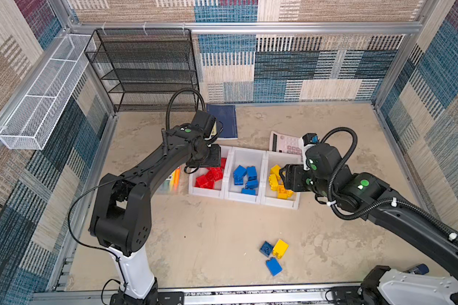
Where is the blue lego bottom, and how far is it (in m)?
(273, 265), 0.823 m
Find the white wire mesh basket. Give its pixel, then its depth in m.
(29, 123), 0.719 m
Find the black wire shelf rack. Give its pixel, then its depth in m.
(142, 69), 1.112 m
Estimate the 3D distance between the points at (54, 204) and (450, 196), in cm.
122.8
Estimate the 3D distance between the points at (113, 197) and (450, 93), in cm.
97.7
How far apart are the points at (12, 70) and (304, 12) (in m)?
0.876
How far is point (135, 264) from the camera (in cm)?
56.9
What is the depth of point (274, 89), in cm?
121.2
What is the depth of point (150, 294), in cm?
65.8
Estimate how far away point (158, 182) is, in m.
0.562
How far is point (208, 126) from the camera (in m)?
0.761
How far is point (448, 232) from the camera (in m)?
0.454
